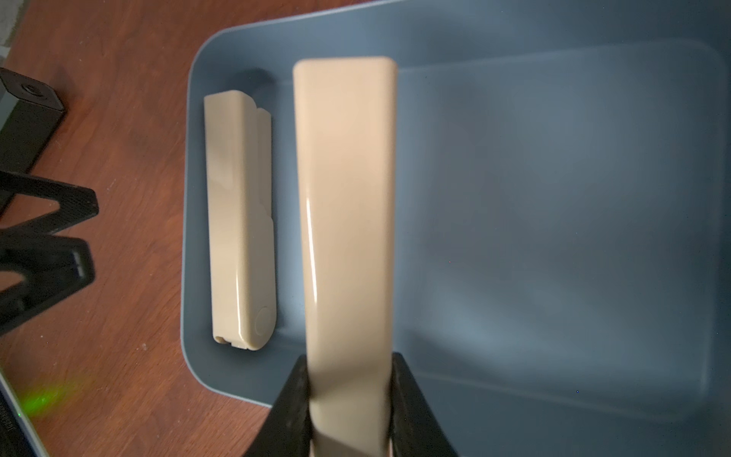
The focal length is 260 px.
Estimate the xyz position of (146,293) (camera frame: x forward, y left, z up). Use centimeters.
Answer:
(20.6, 17.1, -5.0)

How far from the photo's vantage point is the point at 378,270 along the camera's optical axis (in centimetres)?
7.0

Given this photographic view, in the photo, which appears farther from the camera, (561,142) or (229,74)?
(229,74)

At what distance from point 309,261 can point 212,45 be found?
141 millimetres

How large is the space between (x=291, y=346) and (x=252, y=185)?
0.100 metres

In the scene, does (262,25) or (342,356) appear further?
(262,25)

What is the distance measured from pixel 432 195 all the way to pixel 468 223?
2.4 centimetres

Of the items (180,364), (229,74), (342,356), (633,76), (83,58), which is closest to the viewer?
(342,356)

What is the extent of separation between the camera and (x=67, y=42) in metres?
0.232

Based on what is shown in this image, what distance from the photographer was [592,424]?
0.121 m

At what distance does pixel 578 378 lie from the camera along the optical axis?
13.0 cm

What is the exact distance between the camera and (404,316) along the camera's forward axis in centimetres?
15.1

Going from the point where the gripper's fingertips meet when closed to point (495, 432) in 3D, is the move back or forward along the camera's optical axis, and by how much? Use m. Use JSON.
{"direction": "forward", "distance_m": 0.026}

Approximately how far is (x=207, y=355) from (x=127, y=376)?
0.132m

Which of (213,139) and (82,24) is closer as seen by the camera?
(213,139)

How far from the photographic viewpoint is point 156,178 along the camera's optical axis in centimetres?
20.0

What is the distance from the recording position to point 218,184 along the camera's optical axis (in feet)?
0.485

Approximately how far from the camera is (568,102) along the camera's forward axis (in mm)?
128

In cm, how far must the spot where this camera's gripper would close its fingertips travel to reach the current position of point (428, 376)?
7.3

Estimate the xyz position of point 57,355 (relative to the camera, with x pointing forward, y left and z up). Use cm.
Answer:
(23.8, 28.0, -11.2)

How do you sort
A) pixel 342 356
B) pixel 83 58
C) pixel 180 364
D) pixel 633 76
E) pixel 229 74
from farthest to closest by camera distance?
pixel 83 58 → pixel 180 364 → pixel 229 74 → pixel 633 76 → pixel 342 356

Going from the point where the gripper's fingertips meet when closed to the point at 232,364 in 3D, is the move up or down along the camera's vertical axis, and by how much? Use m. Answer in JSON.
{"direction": "down", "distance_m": 0.027}

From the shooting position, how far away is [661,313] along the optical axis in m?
0.121

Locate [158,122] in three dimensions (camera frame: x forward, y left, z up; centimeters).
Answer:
(19.9, 15.5, 7.6)

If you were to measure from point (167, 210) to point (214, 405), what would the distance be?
0.467ft

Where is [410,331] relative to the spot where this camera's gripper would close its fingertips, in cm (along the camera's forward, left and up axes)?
(5.5, -3.0, -0.6)

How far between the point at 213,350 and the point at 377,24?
0.627 ft
